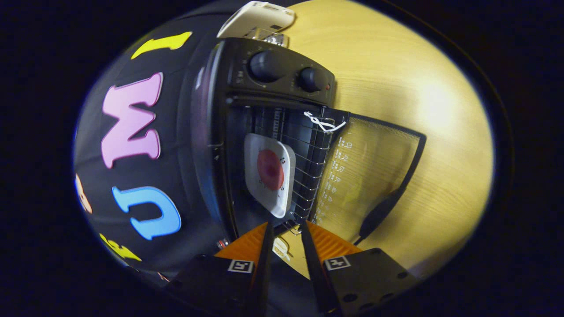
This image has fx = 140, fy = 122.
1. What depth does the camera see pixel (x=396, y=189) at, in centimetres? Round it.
15 centimetres
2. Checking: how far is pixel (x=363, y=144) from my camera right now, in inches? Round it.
7 inches
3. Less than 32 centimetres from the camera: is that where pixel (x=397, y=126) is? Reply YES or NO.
YES
